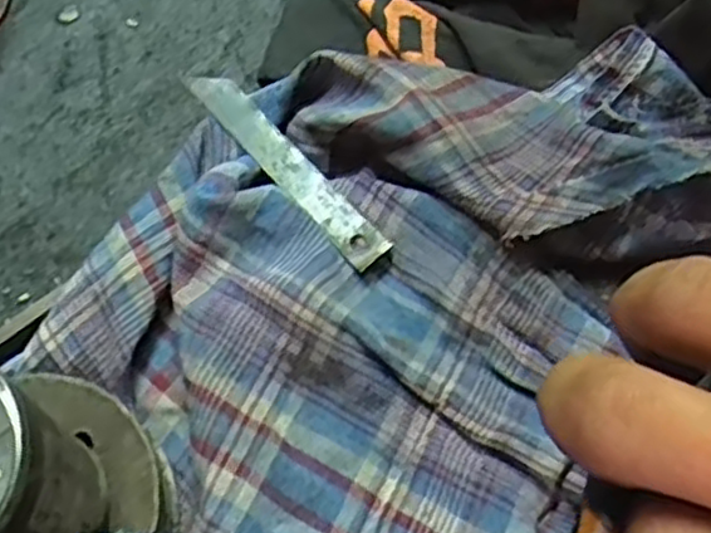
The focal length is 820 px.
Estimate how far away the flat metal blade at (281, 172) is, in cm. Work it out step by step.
Endpoints: (198, 77), (378, 262)
Physical span ≈ 8.0 cm
Span in pixels = √((378 - 198)² + (262 - 77)²) = 258 px
Depth = focal length · physical span / span in pixels = 820 · 8.0 / 258 = 25.4 cm
